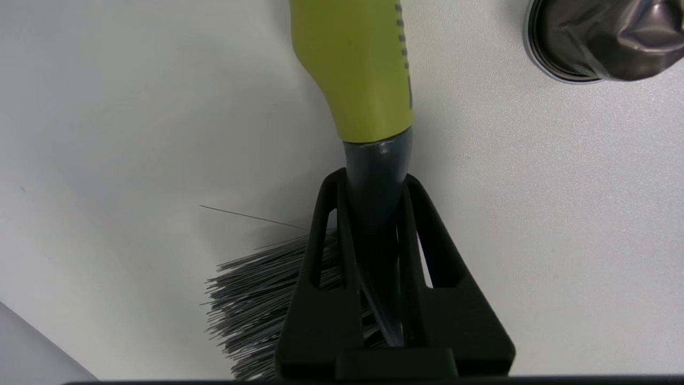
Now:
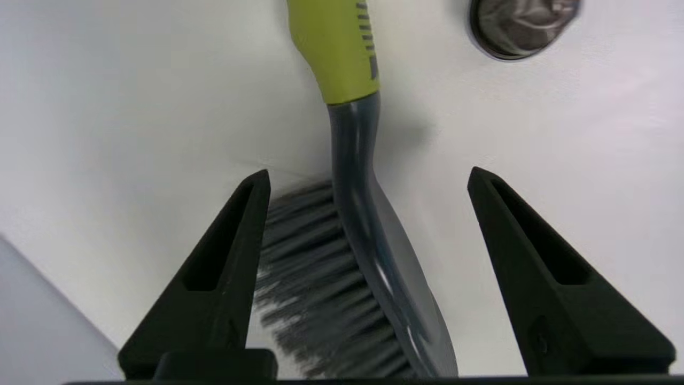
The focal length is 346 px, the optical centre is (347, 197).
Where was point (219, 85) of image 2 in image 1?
[193, 99]
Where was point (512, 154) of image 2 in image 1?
[565, 195]
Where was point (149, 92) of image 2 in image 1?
[104, 105]
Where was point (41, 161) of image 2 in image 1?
out of view
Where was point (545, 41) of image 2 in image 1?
[656, 70]
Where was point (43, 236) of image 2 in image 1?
out of view
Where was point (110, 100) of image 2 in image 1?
[53, 113]
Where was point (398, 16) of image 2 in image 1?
[435, 19]
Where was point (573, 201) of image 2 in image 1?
[632, 249]
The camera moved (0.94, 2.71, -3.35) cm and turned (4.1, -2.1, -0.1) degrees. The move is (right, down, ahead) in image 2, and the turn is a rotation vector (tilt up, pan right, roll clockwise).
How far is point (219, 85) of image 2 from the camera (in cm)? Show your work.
Match in image 1: (193, 99)
Lens distortion: small
Corrected for the turn = (193, 99) rotated by (-4.1, 2.1, 0.1) degrees = (211, 126)
Parallax in y = 126 - 85 = 41 px
Pixels from centre = 126 - 197 = -71 px
Depth = (focal length * move down - pixels from centre * move ahead) / parallax = (346 * 2.71 - (-71) * (-3.35)) / 41 = (937.66 - 237.85) / 41 = 699.81 / 41 = 17.1 cm
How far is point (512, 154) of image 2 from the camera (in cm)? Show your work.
Match in image 1: (565, 195)
Lens distortion: small
Corrected for the turn = (565, 195) rotated by (-4.1, 2.1, 0.1) degrees = (584, 220)
Parallax in x = 584 - 512 = 72 px
Pixels from centre = 584 - 347 = 237 px
Depth = (focal length * move right - pixels from centre * move ahead) / parallax = (346 * 0.94 - 237 * (-3.35)) / 72 = (325.24 - (-793.95)) / 72 = 1119.19 / 72 = 15.5 cm
